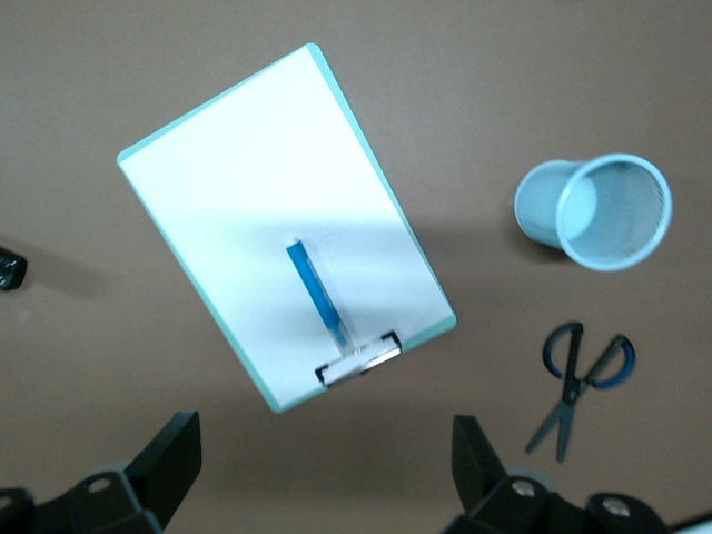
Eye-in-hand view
* **viewer distance to the scissors:** 462 mm.
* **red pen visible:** 0.
* **the surface at (406, 423) distance from viewpoint:** 475 mm.
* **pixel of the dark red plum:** Can't see any dark red plum.
